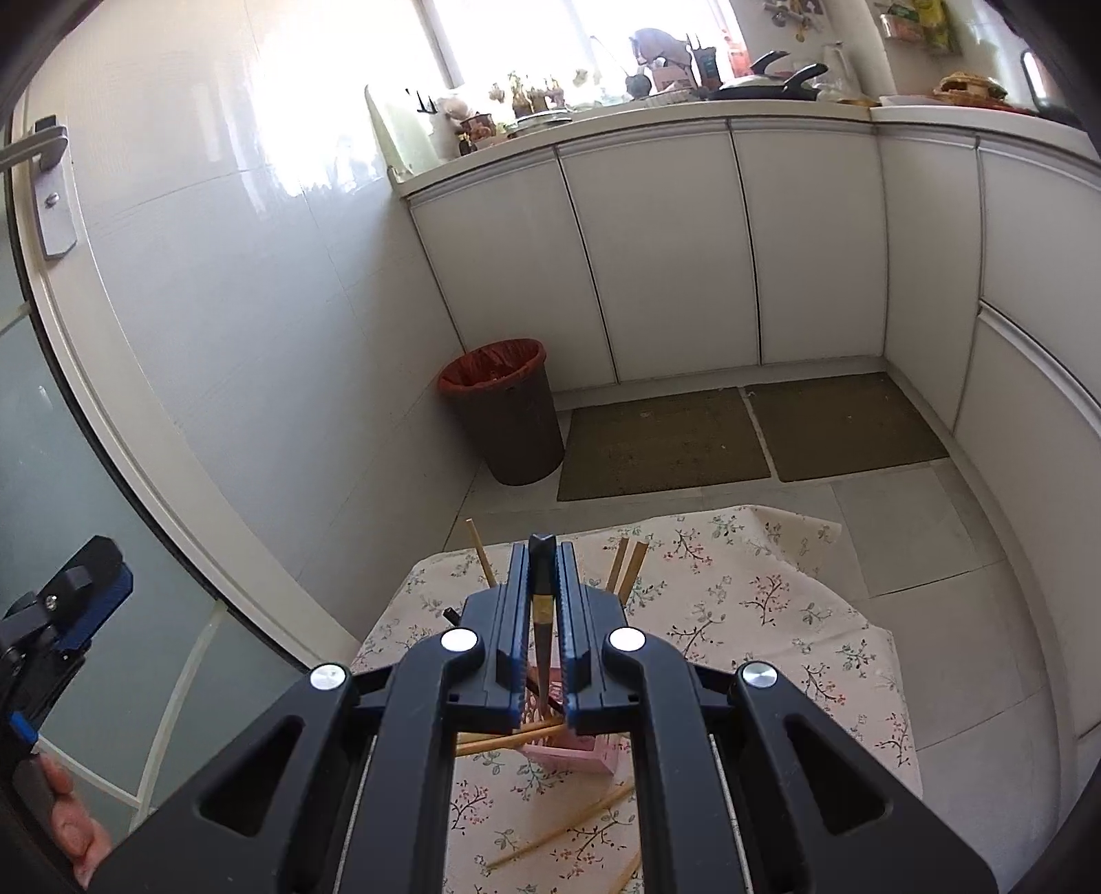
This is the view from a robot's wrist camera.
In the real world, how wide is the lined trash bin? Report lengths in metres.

0.226 m

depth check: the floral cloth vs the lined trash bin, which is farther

the lined trash bin

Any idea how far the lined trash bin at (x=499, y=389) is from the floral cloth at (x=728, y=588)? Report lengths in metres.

0.629 m

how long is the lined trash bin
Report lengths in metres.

0.372 m

